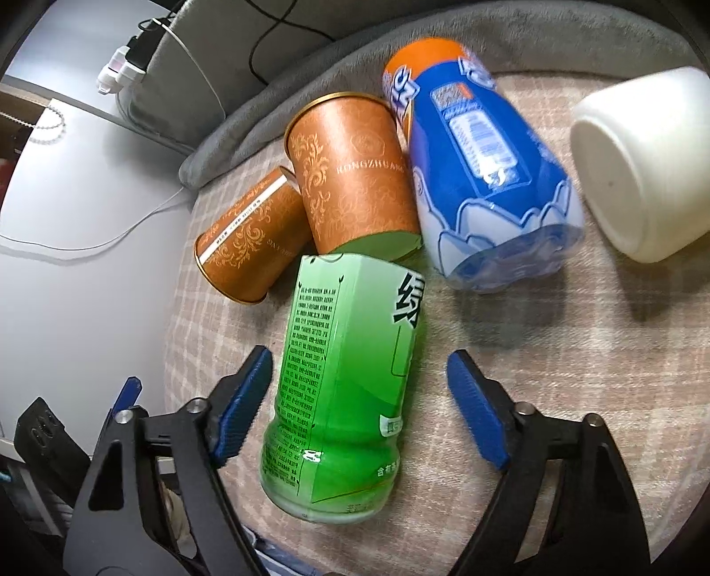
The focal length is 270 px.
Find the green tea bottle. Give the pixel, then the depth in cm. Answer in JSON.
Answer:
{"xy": [346, 385], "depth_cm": 9.3}

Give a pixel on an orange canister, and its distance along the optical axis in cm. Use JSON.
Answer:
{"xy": [355, 177], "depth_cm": 11.5}

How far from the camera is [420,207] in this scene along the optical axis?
0.097 metres

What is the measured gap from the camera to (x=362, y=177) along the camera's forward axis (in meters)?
0.115

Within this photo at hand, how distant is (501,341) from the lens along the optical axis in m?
0.113

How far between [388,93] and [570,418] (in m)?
0.184

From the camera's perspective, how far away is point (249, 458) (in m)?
0.187

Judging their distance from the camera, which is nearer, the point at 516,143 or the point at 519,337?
the point at 516,143

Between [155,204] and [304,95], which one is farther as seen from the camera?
[155,204]

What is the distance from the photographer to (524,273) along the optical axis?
9.1 centimetres

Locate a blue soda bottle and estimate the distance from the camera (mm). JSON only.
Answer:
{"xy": [479, 168], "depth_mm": 71}

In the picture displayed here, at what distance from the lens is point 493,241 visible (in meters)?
0.070

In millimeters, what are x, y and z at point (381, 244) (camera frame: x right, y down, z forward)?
(11, -16, 124)

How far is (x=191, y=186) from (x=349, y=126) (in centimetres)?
36.8

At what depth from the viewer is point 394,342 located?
0.101 meters

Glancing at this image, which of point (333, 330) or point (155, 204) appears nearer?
point (333, 330)

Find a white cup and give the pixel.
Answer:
(643, 163)

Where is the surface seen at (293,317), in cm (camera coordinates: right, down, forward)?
(-2.7, 1.6, 11.4)

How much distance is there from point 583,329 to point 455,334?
0.214 ft

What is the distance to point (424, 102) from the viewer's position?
0.306ft

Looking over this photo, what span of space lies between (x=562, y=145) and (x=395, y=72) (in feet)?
0.331
